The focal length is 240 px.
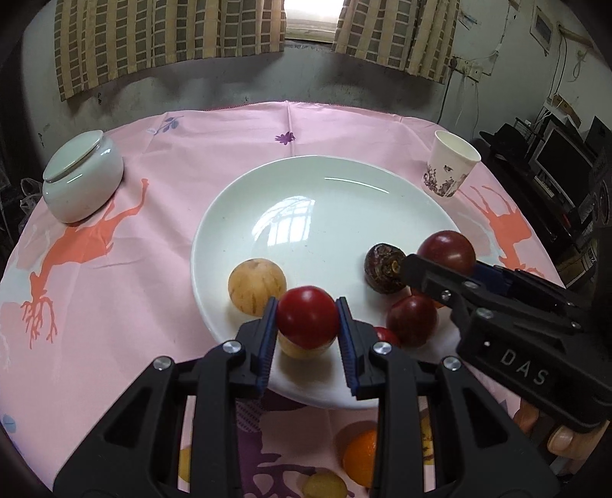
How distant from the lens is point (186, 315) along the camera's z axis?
16.3cm

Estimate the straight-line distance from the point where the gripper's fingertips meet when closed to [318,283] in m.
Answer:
0.064

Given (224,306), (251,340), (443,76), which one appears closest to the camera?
(251,340)

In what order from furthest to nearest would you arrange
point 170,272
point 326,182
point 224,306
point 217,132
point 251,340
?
point 217,132, point 326,182, point 170,272, point 224,306, point 251,340

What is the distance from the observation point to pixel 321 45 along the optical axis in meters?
0.620

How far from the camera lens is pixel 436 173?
26.9 cm

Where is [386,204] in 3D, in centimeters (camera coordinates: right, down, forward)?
(9.3, -4.4, 25.8)

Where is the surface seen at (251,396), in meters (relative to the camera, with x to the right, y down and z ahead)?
(-0.018, 0.052, 0.065)

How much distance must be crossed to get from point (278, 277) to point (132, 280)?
14.1 centimetres

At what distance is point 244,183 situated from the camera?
225mm

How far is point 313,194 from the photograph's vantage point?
0.831 feet

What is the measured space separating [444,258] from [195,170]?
0.284 meters

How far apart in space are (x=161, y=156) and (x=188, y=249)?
18.6cm

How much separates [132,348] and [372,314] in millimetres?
199

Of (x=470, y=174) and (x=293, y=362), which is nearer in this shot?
(x=293, y=362)

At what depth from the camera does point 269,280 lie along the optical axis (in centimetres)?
15.3

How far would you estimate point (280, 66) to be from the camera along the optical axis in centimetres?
67.1

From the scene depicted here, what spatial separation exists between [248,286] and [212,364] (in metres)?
0.083

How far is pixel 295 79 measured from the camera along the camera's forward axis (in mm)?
720

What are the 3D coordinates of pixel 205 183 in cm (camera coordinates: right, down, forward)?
(-11.9, -7.0, 25.5)

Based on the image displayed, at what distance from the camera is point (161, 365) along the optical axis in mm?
62

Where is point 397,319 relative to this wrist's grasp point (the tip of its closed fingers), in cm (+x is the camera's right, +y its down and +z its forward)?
(6.4, 1.8, 1.7)

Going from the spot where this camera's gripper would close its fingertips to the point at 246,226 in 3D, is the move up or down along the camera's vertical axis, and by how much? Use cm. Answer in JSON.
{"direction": "up", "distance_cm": 5.0}

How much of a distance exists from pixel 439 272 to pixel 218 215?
17.8 centimetres

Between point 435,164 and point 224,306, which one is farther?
point 435,164

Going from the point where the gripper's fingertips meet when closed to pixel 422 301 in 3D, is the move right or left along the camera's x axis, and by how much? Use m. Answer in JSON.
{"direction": "right", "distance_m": 0.082}

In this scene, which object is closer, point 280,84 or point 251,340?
point 251,340
